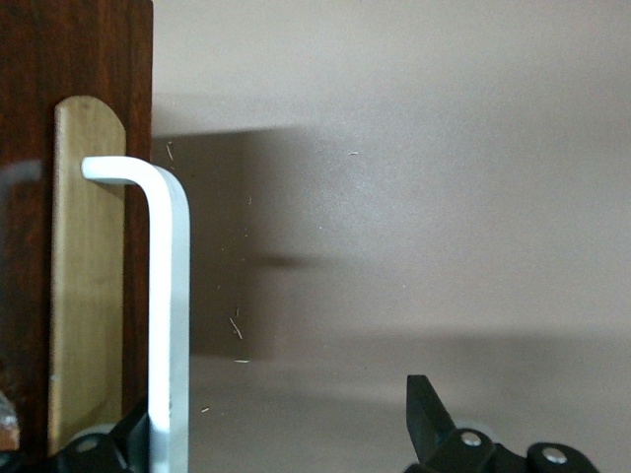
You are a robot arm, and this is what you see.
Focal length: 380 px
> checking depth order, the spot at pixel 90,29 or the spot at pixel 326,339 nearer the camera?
The spot at pixel 90,29
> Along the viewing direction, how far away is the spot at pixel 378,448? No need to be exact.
About 26 centimetres
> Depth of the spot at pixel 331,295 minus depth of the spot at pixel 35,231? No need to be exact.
About 15 centimetres
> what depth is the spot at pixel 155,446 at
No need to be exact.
About 12 centimetres
